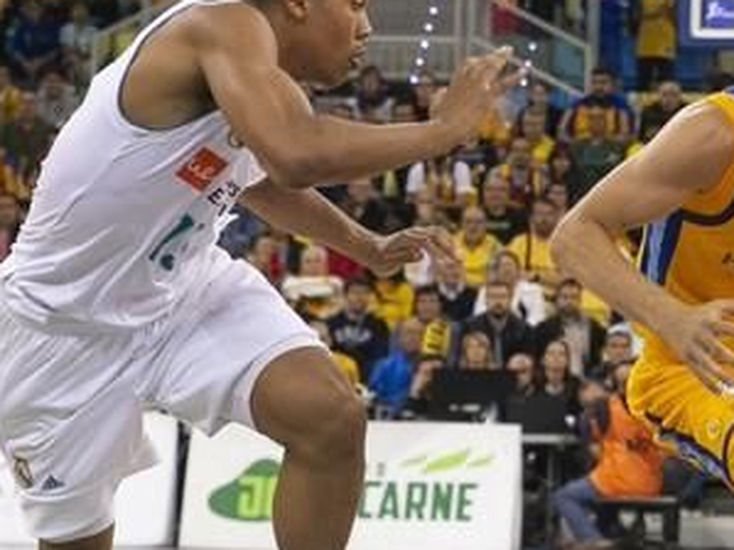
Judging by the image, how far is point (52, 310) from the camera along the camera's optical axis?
6582mm

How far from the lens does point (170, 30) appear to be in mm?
6517

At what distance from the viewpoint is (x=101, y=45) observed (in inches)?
833

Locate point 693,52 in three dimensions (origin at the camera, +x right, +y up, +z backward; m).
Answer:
(2.29, 1.56, -19.99)

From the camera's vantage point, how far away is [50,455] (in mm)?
6626

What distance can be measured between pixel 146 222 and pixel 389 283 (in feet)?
42.6

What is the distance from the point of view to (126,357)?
6625 mm

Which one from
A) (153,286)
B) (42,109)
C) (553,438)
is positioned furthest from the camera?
(42,109)

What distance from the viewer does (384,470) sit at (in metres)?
17.4

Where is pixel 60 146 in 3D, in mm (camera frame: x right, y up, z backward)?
(-706, 297, -6660)

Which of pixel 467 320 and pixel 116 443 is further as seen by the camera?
pixel 467 320

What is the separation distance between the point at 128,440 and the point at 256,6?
1047 mm

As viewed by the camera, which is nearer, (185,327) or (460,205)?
(185,327)

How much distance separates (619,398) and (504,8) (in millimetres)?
4253

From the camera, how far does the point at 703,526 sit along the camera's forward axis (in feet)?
58.6

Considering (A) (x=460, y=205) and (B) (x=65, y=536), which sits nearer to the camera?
(B) (x=65, y=536)

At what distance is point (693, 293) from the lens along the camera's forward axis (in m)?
7.35

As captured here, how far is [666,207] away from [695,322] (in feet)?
1.96

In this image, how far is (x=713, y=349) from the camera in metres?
6.60

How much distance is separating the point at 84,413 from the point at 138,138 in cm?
65

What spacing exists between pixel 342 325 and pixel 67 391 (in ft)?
39.5

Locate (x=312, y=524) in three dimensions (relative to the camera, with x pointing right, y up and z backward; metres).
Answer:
(-0.12, -0.57, -6.56)

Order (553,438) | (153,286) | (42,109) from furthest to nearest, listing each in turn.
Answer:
(42,109) → (553,438) → (153,286)
